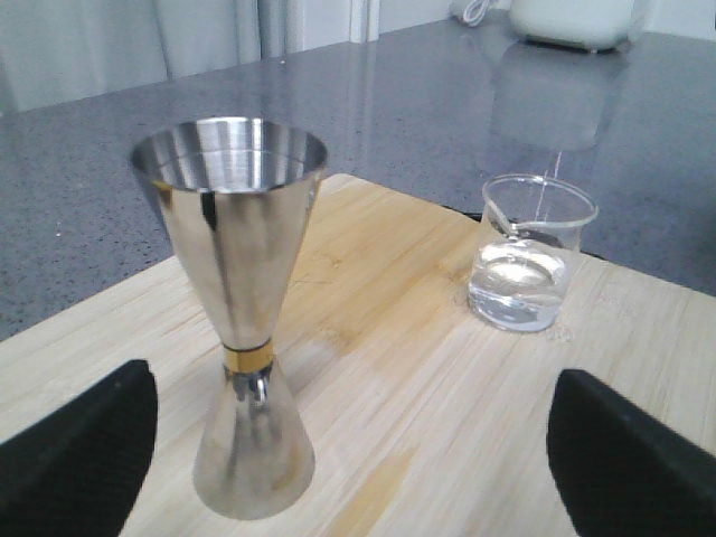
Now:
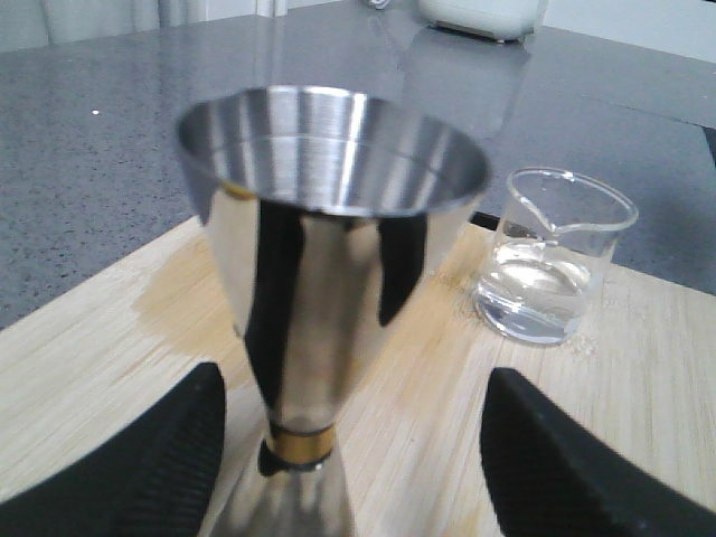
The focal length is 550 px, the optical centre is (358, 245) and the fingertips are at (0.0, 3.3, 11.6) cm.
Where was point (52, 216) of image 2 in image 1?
[147, 218]
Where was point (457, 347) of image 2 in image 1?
[440, 328]
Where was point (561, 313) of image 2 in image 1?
[533, 303]
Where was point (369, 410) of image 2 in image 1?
[349, 369]
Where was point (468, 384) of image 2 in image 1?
[440, 357]
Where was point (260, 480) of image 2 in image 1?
[218, 388]
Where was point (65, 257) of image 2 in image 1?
[151, 249]
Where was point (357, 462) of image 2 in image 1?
[327, 406]
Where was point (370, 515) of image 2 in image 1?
[327, 442]
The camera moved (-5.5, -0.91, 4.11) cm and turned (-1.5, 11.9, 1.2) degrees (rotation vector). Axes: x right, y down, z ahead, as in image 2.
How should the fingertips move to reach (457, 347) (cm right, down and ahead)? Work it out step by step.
Same point in image 1: (440, 328)
Lens distortion: small
With the camera's turn undone = (440, 328) rotated by (1.5, -11.9, -1.2) degrees = (327, 312)
Shift in x = 327 − 457 = -130 px
Pixels from centre = 327 − 358 = -31 px
Depth = (focal length × move right − pixels from centre × move ahead) / shift = (550 × (-5.5) − (-31) × 4.11) / (-130) = (-3025 − (-127.41)) / (-130) = -2897.59 / (-130) = 22.3 cm
Right of the camera = (x − centre x) × depth / focal length = (457 − 358) × 22.3 / 550 = 4.0 cm
Down from the camera = (y − centre y) × depth / focal length = (347 − 245) × 22.3 / 550 = 4.1 cm
Offset = (right, down, depth) − fingertips = (4.0, 4.1, 22.3) − (0.0, 3.3, 11.6) = (4.0, 0.8, 10.7) cm
Would closing now pinch that exact spot? no
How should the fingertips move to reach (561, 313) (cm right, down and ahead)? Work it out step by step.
Same point in image 1: (533, 303)
Lens distortion: small
With the camera's turn undone = (533, 303) rotated by (1.5, -11.9, -1.2) degrees = (414, 284)
Shift in x = 414 − 561 = -147 px
Pixels from centre = 414 − 358 = 56 px
Depth = (focal length × move right − pixels from centre × move ahead) / shift = (550 × (-5.5) − 56 × 4.11) / (-147) = (-3025 − 230.16) / (-147) = -3255.16 / (-147) = 22.1 cm
Right of the camera = (x − centre x) × depth / focal length = (561 − 358) × 22.1 / 550 = 8.2 cm
Down from the camera = (y − centre y) × depth / focal length = (313 − 245) × 22.1 / 550 = 2.7 cm
Offset = (right, down, depth) − fingertips = (8.2, 2.7, 22.1) − (0.0, 3.3, 11.6) = (8.2, -0.6, 10.5) cm
Would closing now pinch that exact spot? no
